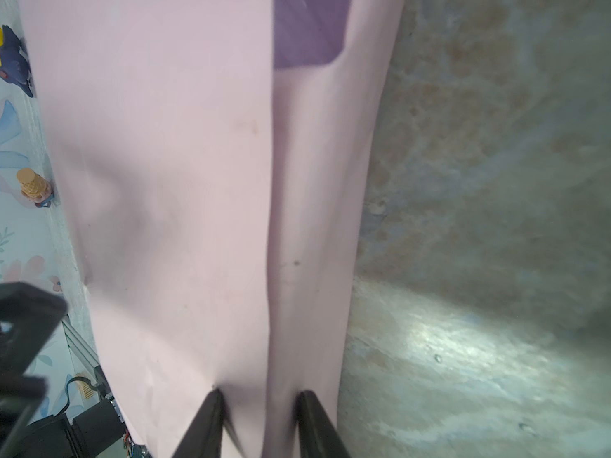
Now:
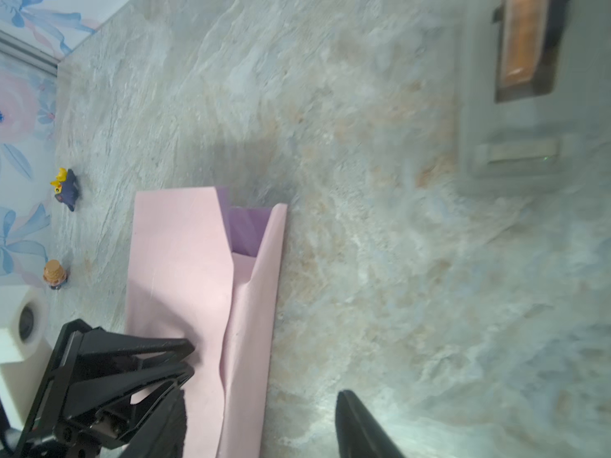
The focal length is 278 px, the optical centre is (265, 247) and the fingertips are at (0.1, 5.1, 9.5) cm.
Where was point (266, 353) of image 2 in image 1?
[347, 281]
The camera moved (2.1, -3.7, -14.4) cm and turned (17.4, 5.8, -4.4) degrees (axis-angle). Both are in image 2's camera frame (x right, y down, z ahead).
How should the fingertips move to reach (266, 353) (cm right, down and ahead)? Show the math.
In image 1: (347, 281)
Lens distortion: small
Without the rotation = (347, 281) rotated by (-17.4, -5.8, 4.4) degrees = (317, 377)
Shift in x = 317 - 266 = 51 px
Pixels from centre = 317 - 265 = 52 px
Depth = (focal length * move right - pixels from centre * move ahead) / shift = (278 * 2.1 - 52 * (-14.4)) / 51 = (583.8 - (-748.8)) / 51 = 1332.6 / 51 = 26.1 cm
Right of the camera: about 0.2 cm
Down from the camera: about 9.3 cm
From the fingertips = (right, down, depth) - fingertips = (0.2, 9.3, 26.1) - (0.1, 5.1, 9.5) = (0.1, 4.2, 16.6) cm
Is that point where the fingertips would close? no
